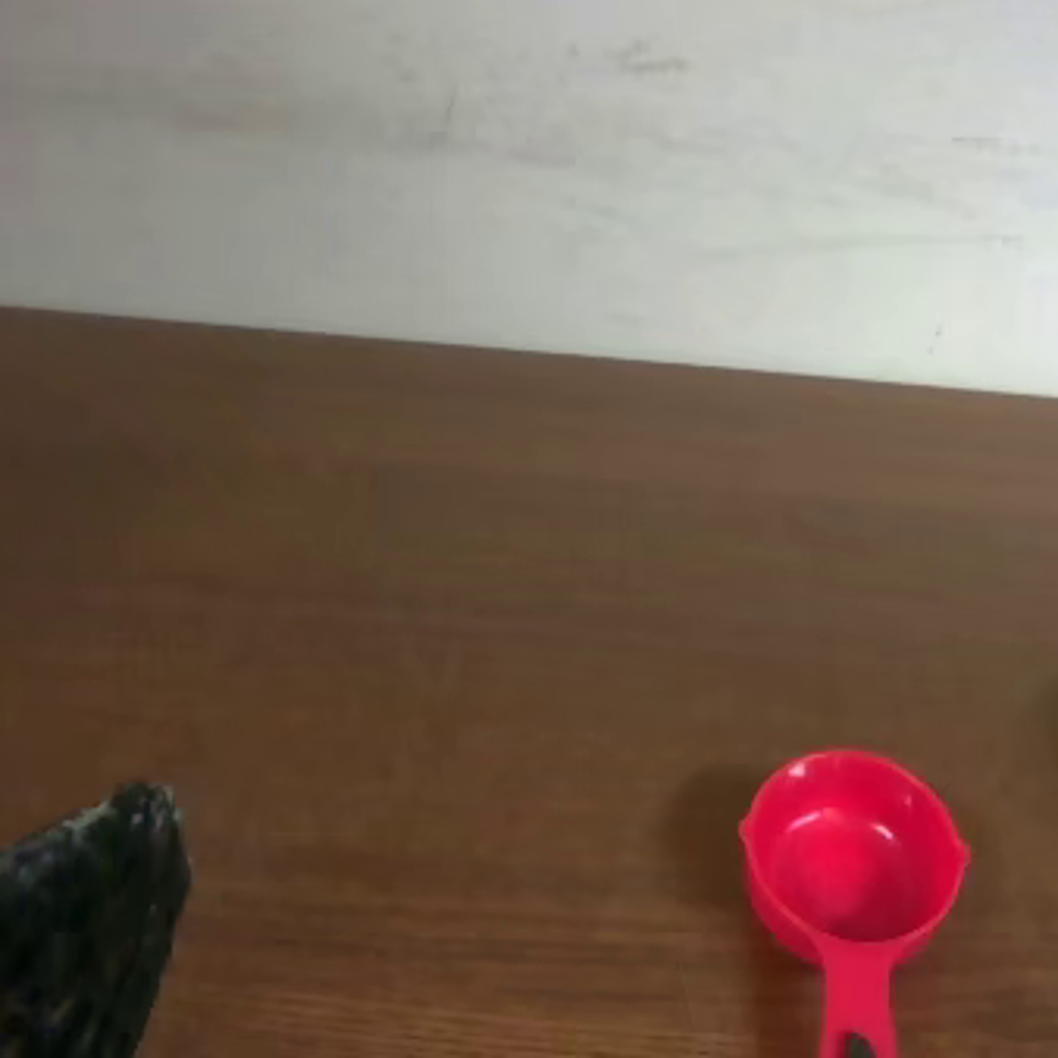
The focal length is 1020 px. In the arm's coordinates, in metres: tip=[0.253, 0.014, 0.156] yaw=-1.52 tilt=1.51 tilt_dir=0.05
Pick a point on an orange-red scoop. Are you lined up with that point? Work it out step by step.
Orange-red scoop: at (856, 868)
Spot straight below the gripper: below the picture
Offset right in the picture ≈ 0.062 m
Offset up in the picture ≈ 0.135 m
Picture right, in the arm's axes = (cos(yaw), sin(yaw)) = (cos(-1.52), sin(-1.52)) = (0.051, -0.999)
Picture up, in the arm's axes = (-sin(yaw), cos(yaw)) = (0.999, 0.051)
Move = offset right * picture right + offset up * picture up = 0.062 * (0.051, -0.999) + 0.135 * (0.999, 0.051) = (0.138, -0.055) m
Goal = tip + move = (0.253, 0.014) + (0.138, -0.055) = (0.391, -0.041) m
Distance to move = sqrt(0.138^2 + (-0.055)^2) = 0.149 m
Lined up (within 0.02 m)? 0.149 >= 0.02, so no
